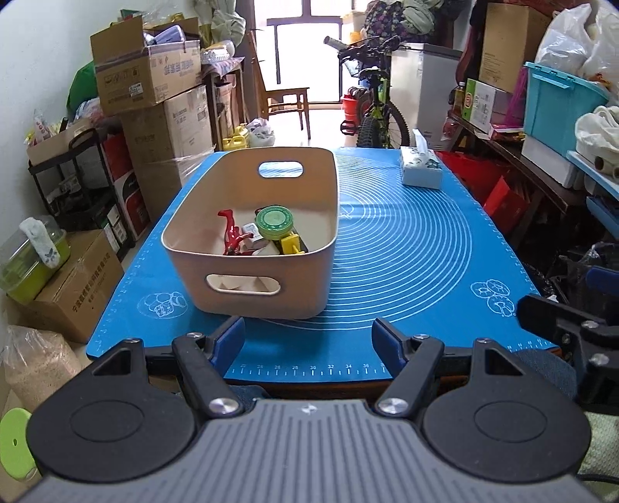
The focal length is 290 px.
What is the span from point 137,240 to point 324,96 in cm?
279.0

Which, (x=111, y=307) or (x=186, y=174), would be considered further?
(x=186, y=174)

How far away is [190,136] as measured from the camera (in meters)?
1.140

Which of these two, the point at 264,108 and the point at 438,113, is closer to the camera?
the point at 438,113

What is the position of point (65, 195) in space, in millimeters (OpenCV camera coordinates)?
(-1047, -252, 892)

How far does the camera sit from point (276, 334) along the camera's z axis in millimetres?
334

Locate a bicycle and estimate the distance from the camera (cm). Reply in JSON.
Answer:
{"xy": [377, 108], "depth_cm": 115.2}

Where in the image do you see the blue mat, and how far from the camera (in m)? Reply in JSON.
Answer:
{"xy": [406, 271], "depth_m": 0.412}

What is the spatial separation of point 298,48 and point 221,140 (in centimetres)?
205.1

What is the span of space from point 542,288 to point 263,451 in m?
0.875

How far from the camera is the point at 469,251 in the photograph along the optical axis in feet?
1.450

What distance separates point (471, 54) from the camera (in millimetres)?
1019

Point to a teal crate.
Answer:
(561, 105)

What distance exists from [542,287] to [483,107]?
0.811 meters

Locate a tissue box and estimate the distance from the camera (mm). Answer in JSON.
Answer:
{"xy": [421, 166], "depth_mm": 584}

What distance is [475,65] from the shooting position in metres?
1.035

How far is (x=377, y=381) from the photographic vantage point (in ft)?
0.936

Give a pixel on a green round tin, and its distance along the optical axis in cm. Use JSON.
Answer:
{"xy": [275, 221], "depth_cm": 37.2}

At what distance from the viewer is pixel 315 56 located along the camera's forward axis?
9.064 feet

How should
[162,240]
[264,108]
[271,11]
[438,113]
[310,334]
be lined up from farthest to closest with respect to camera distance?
1. [271,11]
2. [264,108]
3. [438,113]
4. [310,334]
5. [162,240]

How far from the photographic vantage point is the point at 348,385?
0.936 ft

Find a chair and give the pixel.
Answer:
(286, 100)

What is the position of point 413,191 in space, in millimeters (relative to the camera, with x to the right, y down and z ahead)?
(229, -138, 601)
